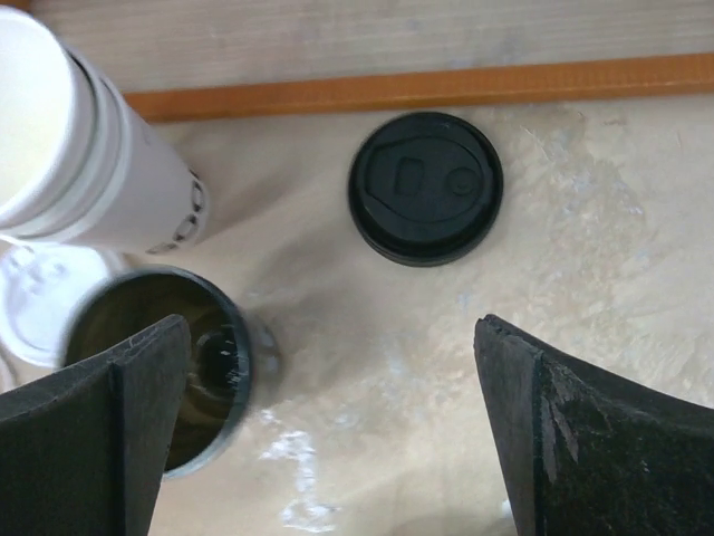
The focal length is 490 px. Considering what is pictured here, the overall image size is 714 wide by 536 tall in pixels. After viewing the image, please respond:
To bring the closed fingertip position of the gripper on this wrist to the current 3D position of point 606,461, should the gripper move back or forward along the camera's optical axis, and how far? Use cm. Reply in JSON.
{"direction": "back", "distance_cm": 7.0}

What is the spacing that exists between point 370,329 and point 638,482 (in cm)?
21.8

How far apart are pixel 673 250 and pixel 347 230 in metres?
0.180

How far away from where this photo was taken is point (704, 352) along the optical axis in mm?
258

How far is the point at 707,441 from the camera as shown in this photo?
0.058m

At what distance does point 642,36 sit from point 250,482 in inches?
13.67

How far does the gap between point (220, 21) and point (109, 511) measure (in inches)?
12.89

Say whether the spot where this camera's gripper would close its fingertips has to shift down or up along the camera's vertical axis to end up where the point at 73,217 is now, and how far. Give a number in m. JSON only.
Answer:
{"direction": "up", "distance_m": 0.039}

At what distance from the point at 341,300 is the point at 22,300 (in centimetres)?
19.8

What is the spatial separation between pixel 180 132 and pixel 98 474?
0.280m

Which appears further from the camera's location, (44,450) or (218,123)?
(218,123)

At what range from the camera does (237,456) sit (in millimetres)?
287

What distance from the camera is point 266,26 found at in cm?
32.7

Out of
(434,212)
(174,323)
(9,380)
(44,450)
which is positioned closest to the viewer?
(44,450)

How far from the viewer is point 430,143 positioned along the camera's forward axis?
0.271 m

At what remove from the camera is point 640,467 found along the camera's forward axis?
0.070 meters

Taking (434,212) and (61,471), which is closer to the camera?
(61,471)

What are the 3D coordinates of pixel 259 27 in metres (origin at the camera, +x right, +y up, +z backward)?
(-0.067, 0.163, -0.327)

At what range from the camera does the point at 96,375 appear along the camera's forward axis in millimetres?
92

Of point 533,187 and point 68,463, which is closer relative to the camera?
point 68,463

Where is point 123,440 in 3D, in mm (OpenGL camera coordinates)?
(-50, -37, -100)

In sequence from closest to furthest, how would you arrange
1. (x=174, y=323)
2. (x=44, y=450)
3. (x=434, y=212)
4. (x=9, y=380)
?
(x=44, y=450)
(x=174, y=323)
(x=434, y=212)
(x=9, y=380)

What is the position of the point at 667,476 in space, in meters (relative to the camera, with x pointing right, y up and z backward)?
(0.041, -0.028, -0.065)

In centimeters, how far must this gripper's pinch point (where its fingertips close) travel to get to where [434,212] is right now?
13.3

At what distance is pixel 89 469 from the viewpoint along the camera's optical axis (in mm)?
86

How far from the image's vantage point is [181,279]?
0.215 meters

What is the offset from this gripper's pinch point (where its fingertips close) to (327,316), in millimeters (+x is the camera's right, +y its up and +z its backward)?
(-10, -12, -142)
